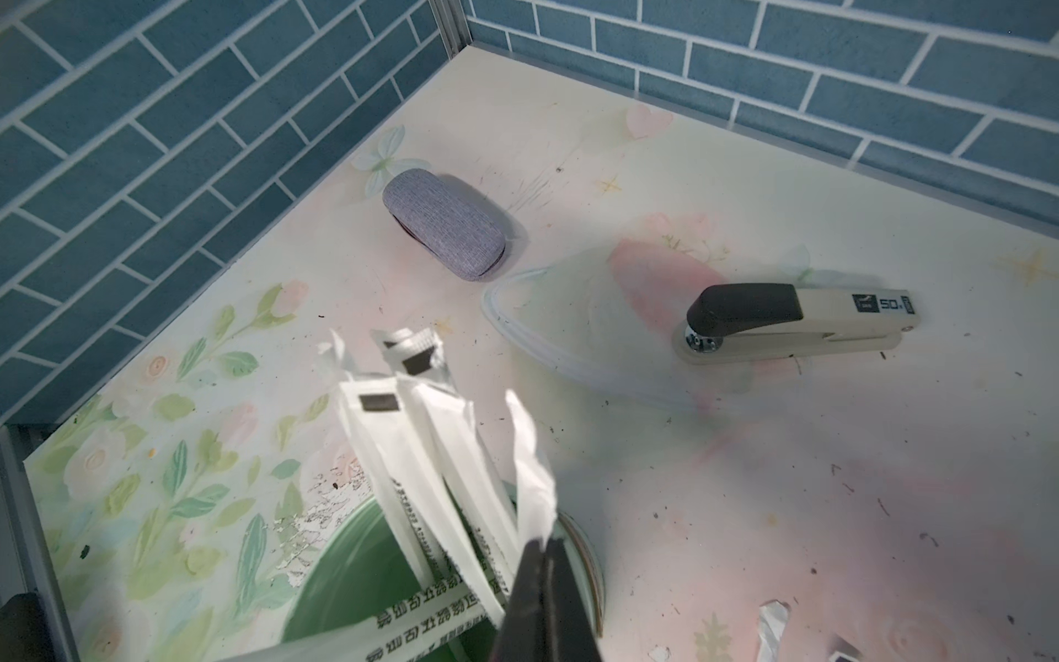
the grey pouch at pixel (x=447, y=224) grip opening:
5.7 centimeters
